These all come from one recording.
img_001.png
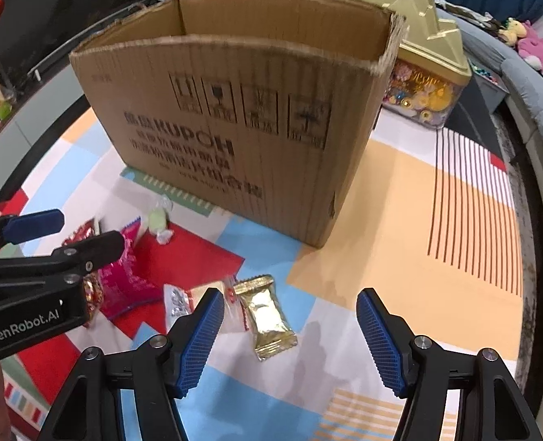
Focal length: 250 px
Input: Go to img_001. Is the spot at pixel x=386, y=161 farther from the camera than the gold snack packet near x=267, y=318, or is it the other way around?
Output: spot at pixel x=386, y=161
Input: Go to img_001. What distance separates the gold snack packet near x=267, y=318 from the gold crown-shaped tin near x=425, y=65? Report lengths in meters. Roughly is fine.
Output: 0.31
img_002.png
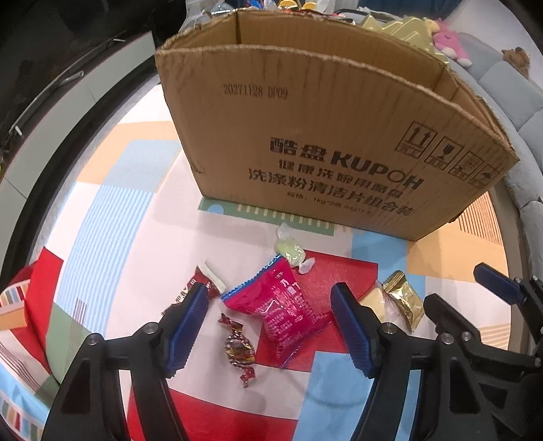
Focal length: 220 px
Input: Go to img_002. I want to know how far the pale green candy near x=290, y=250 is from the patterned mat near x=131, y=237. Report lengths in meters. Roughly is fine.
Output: 0.16
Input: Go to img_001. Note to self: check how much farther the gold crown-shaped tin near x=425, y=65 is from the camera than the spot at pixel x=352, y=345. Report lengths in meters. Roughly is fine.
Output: 0.05
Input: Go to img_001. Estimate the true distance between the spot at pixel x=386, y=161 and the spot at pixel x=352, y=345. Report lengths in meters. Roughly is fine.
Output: 0.19
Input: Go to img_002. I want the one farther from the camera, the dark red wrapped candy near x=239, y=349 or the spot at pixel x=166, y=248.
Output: spot at pixel x=166, y=248
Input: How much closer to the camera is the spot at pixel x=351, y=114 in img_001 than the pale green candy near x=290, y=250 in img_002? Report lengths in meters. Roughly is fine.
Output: 0.10
